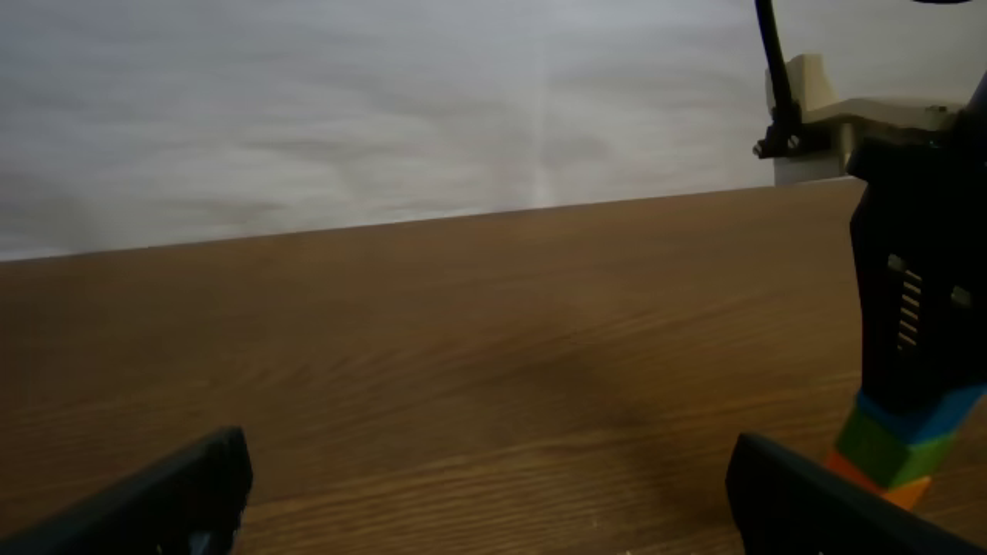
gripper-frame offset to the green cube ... 0.174m to the right, then 0.091m down, then 0.090m forward
